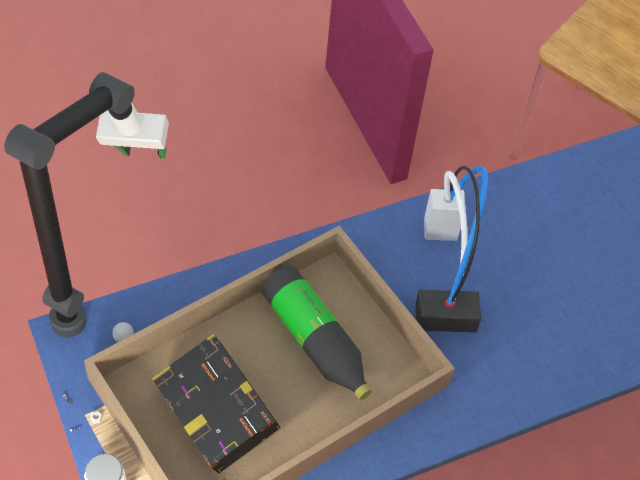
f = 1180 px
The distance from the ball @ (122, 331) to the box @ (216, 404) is 0.26 m.
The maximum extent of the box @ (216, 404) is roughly 0.23 m.
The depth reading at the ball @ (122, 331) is 2.36 m.
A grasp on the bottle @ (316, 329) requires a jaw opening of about 0.08 m.
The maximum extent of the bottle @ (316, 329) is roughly 0.32 m.
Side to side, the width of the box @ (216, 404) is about 0.14 m.
